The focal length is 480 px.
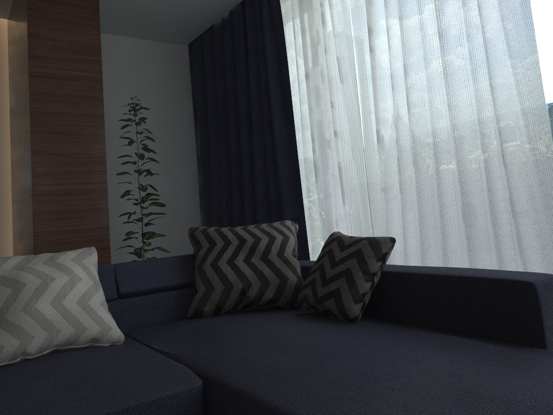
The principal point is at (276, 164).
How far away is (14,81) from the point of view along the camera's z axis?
11.8ft

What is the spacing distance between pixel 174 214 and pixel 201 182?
39 cm

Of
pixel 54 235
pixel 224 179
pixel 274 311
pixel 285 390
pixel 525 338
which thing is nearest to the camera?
pixel 285 390

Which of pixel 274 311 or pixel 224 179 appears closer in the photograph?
pixel 274 311

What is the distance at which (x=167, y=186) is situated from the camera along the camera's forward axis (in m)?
4.53

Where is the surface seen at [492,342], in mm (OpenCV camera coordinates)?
(698, 574, 1543)

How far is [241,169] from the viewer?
4.08 metres

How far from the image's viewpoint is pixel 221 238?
2.42 meters

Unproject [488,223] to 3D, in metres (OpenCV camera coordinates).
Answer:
(1.04, 0.29, 2.34)

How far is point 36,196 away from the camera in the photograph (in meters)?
2.94

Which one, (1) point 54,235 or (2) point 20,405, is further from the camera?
(1) point 54,235

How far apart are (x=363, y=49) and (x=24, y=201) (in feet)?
7.99

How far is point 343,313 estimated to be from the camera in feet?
6.16

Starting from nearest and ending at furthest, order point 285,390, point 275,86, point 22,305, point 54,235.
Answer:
point 285,390, point 22,305, point 54,235, point 275,86

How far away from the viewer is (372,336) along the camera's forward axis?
163 cm

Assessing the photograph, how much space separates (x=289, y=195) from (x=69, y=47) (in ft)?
5.96

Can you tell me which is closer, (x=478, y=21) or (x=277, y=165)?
(x=478, y=21)

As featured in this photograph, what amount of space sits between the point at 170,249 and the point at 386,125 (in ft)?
8.35

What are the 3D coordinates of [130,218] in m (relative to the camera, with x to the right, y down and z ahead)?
(-1.31, 0.48, 4.29)

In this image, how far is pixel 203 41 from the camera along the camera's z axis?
4.56 meters

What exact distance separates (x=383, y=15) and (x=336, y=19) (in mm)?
388

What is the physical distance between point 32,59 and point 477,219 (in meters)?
2.79

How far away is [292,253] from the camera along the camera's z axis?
2390mm
